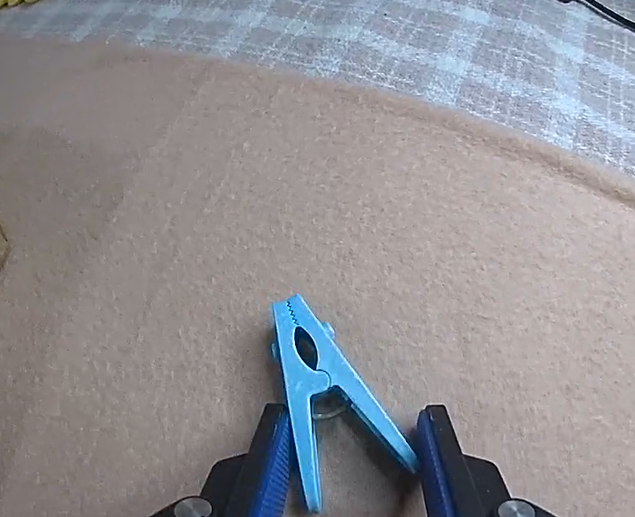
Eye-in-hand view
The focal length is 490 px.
**How far does the spot at pixel (461, 336) lie from the point of view of this shot?
1: 13.4 cm
2: 23.7 cm**
1

**Which is nearer in depth, the spot at pixel (87, 10) or the spot at pixel (12, 215)?
1: the spot at pixel (87, 10)
2: the spot at pixel (12, 215)**
2

**How far away from the viewer does the spot at pixel (274, 300) sit?
1: 14.4 cm
2: 7.6 cm**
1

